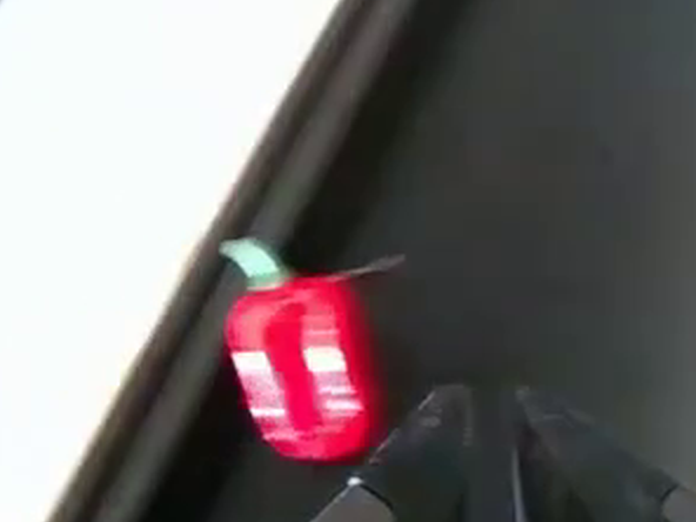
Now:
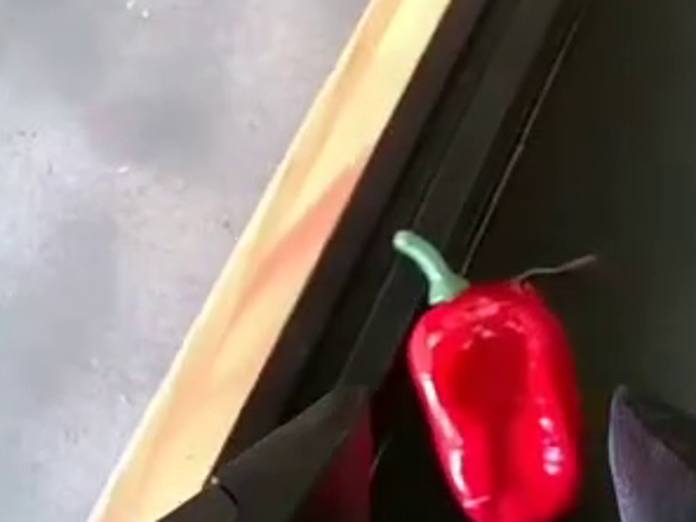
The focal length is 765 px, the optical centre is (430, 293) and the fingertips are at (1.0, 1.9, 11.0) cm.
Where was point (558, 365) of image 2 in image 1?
[358, 336]
